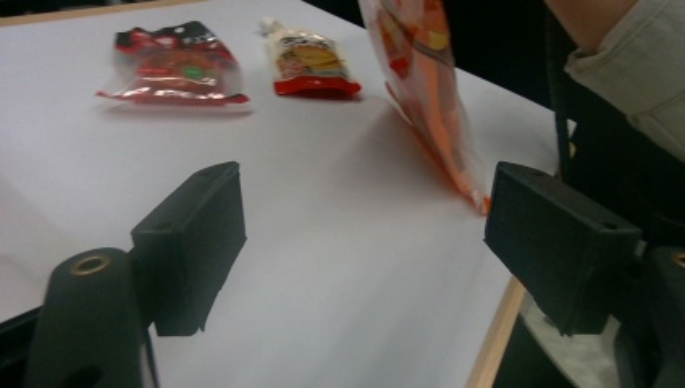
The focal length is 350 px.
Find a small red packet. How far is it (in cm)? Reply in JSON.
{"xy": [173, 73], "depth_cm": 30.3}
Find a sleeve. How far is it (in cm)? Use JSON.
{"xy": [630, 73], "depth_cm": 26.9}
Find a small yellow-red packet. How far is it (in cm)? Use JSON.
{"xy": [312, 60], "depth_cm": 38.3}
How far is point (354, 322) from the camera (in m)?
0.194
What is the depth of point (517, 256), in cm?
9.4
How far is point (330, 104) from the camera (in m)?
0.362
